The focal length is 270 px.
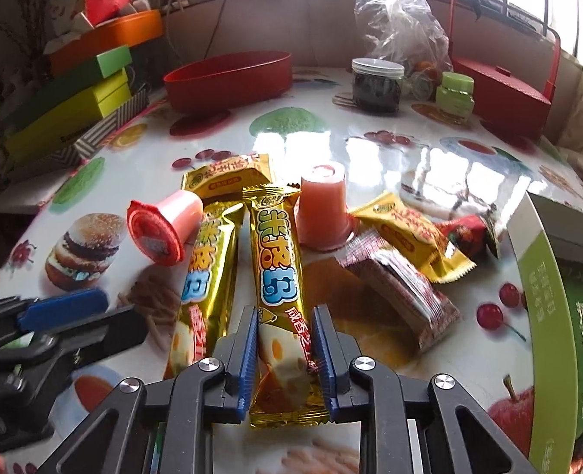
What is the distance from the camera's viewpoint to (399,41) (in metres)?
0.300

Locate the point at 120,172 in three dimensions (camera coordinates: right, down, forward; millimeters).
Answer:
(-191, -74, 247)

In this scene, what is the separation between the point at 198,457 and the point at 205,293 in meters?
0.083

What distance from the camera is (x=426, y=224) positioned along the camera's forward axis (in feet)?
0.464

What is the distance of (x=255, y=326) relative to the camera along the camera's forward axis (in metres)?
0.105

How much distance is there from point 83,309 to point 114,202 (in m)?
0.135

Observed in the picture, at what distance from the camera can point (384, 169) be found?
0.212 metres

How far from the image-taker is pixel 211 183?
18.8cm

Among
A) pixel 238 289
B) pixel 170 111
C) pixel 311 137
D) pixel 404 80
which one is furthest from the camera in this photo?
pixel 170 111

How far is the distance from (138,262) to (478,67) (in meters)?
0.540

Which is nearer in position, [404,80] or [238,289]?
[238,289]

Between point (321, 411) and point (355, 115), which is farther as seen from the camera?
point (355, 115)

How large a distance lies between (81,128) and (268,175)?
15.53 inches

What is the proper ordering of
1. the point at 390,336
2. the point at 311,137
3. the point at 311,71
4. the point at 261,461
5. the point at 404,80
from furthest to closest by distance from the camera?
1. the point at 311,71
2. the point at 404,80
3. the point at 311,137
4. the point at 390,336
5. the point at 261,461

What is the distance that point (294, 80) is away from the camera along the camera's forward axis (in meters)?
0.408

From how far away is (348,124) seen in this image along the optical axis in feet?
0.896

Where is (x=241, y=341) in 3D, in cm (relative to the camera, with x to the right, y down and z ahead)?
(-1.8, 3.8, 9.1)

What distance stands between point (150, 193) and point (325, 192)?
165 millimetres

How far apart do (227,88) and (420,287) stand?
0.330 m

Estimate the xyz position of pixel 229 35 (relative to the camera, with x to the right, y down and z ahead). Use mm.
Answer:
(-140, -470, 474)

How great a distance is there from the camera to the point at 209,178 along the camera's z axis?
18.8cm

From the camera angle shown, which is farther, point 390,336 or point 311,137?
point 311,137

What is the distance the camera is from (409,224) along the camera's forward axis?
0.464 feet
